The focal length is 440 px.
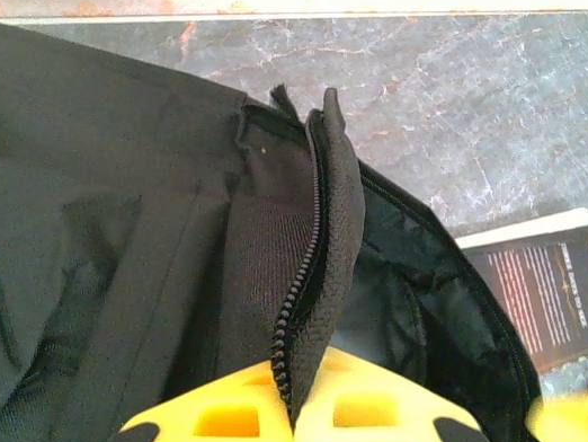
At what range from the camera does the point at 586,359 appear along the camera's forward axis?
0.456 meters

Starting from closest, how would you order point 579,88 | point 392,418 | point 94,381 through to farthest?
point 392,418, point 94,381, point 579,88

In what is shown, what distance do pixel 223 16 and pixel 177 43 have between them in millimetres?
57

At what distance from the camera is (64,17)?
1.254 feet

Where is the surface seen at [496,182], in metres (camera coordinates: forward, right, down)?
(0.472, 0.216, -0.042)

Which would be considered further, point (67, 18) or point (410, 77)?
point (410, 77)

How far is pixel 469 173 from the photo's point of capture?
46.4cm

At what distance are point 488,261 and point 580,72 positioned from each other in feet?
1.018

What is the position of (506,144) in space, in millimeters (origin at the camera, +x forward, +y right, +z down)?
(487, 235, -84)

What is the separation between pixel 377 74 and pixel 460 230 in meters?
0.181

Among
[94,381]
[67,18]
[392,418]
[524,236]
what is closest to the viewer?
[392,418]

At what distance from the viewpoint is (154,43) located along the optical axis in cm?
39.7

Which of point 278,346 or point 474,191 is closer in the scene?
point 278,346

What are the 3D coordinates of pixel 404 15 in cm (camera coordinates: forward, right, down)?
(48.8, 12.5, -23.1)

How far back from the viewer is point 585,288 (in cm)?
45.6

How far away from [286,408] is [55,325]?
0.175 meters

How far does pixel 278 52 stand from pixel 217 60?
0.062 meters

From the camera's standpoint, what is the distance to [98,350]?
194 mm

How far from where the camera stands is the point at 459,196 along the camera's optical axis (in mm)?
454

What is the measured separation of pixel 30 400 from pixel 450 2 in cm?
54.4

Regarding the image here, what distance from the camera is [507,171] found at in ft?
1.573

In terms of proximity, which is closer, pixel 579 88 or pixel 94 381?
pixel 94 381

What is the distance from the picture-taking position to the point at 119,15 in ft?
1.319
